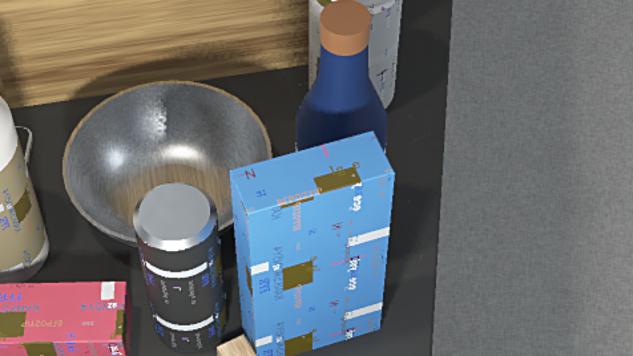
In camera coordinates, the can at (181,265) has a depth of 76.6 cm.
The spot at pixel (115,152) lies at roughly 94.4 cm from the camera.
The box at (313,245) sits 75.6 cm from the camera.
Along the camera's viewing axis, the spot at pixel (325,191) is 71.8 cm out.
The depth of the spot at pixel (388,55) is 93.9 cm.
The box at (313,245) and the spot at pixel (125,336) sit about 16.7 cm from each other.
